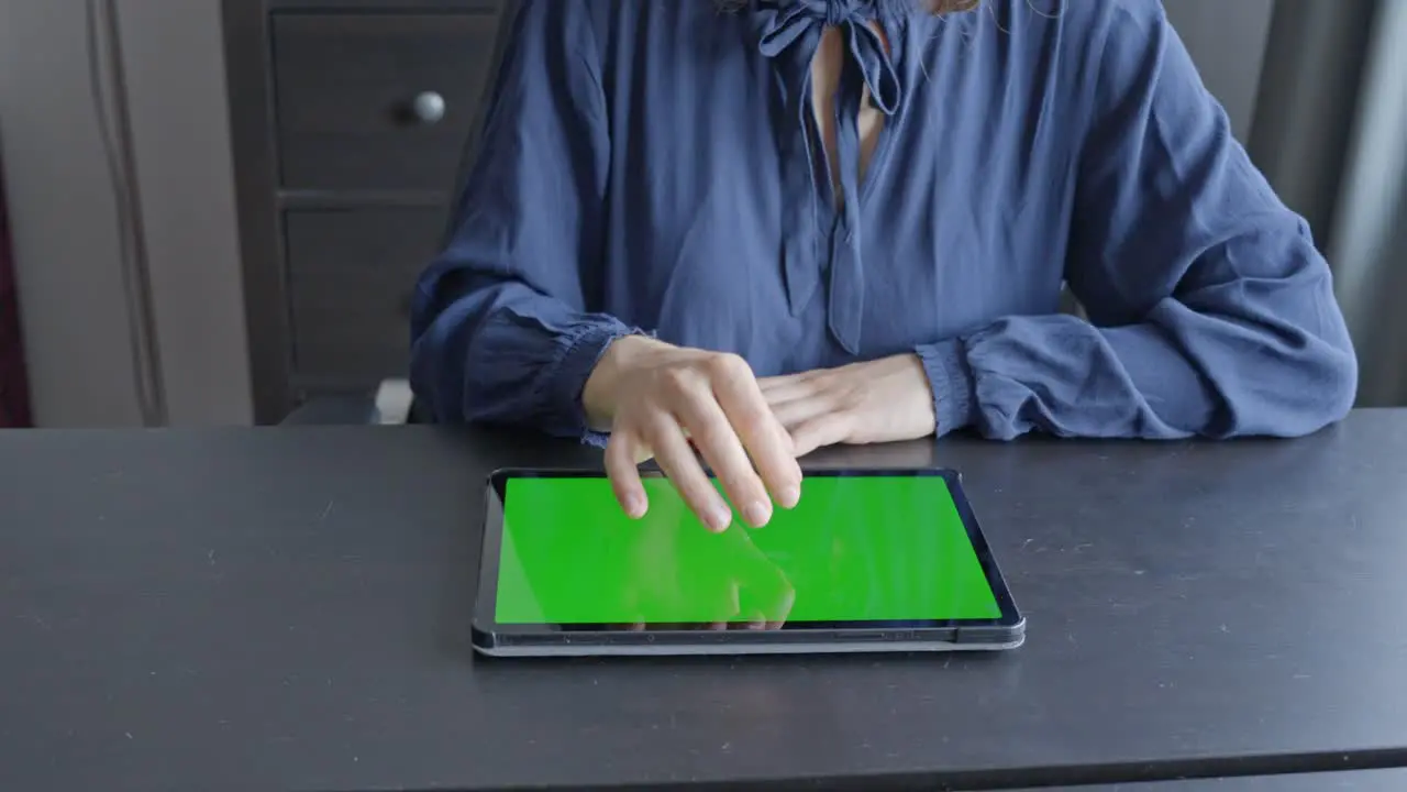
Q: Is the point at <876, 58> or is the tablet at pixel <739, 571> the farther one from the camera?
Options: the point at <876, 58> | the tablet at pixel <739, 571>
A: the point at <876, 58>
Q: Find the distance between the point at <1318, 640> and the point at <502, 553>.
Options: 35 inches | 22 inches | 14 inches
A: 14 inches
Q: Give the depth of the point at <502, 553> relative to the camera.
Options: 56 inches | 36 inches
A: 36 inches
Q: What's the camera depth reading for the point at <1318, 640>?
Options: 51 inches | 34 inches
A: 34 inches
